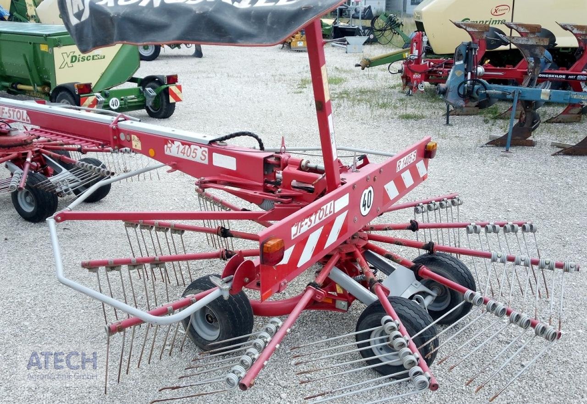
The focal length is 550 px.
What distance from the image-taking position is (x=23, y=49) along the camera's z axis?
8164 millimetres

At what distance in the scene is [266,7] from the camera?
2070mm

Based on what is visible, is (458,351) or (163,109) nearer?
(458,351)

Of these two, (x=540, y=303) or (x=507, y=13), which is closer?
(x=540, y=303)

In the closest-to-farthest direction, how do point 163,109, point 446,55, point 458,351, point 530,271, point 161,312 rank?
point 161,312, point 458,351, point 530,271, point 163,109, point 446,55

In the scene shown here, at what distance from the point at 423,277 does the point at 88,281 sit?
223 centimetres

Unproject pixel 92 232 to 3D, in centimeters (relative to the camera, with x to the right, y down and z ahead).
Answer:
(-164, 25, 452)

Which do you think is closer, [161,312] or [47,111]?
[161,312]

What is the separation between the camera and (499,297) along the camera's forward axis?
125 inches

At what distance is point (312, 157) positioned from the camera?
645 cm

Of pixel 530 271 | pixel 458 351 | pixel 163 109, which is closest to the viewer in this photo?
pixel 458 351

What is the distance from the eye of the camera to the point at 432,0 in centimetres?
984

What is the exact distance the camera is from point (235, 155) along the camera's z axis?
3305 mm

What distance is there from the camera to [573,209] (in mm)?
4934

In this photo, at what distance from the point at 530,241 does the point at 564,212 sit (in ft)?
2.51

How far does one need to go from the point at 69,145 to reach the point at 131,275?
1.48m

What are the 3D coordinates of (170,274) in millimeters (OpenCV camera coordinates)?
(-850, 504, 3842)

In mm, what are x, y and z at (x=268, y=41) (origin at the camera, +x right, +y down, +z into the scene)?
(-87, -569, 1963)

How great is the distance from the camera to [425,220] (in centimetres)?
481

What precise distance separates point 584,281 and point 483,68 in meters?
5.02

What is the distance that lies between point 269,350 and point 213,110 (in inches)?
289

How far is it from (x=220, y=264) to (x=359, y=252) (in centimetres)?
125

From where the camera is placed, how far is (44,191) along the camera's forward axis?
14.9 ft
